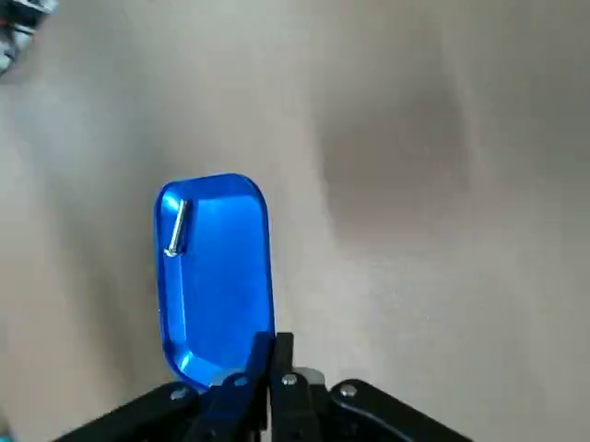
From the spot at pixel (x=111, y=233) to the small parts tray seen at (x=218, y=277) it is 12.9 inches.
Relative to the camera, the small parts tray seen at (x=218, y=277) sits at a depth of 6.9 inches.
Of the spot at pixel (x=111, y=233) and the spot at pixel (x=501, y=344), the camera is farther from the spot at pixel (x=111, y=233).
